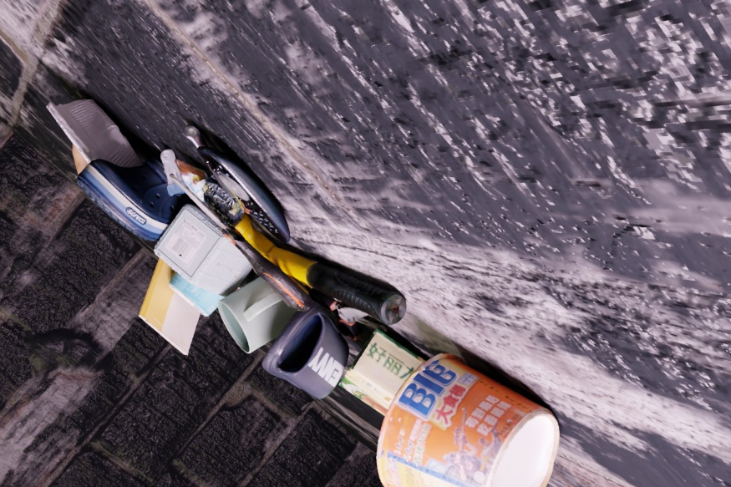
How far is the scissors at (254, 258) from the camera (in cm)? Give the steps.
Edge pixels: (173, 174), (307, 309)
Physical span across the line of sight ~ 22.3 cm
Apparent span = sqrt((307 - 173)**2 + (309 - 174)**2) = 190 px
Focal length ~ 770 px
Depth = focal length * physical span / apparent span = 770 * 22.3 / 190 = 90.4 cm
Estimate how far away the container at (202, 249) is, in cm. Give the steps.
Edge pixels: (169, 225), (238, 284)
Physical span across the line of sight ~ 11.9 cm
Apparent span = sqrt((238 - 169)**2 + (284 - 225)**2) = 91 px
Depth = focal length * physical span / apparent span = 770 * 11.9 / 91 = 100.7 cm
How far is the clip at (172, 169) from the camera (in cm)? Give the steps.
Edge pixels: (167, 149), (177, 194)
Physical span across the line of sight ~ 5.7 cm
Apparent span = sqrt((177 - 167)**2 + (194 - 149)**2) = 46 px
Depth = focal length * physical span / apparent span = 770 * 5.7 / 46 = 95.4 cm
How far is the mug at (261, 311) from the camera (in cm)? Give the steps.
Edge pixels: (228, 331), (281, 297)
Physical span across the line of sight ~ 8.4 cm
Apparent span = sqrt((281 - 228)**2 + (331 - 297)**2) = 63 px
Depth = focal length * physical span / apparent span = 770 * 8.4 / 63 = 102.7 cm
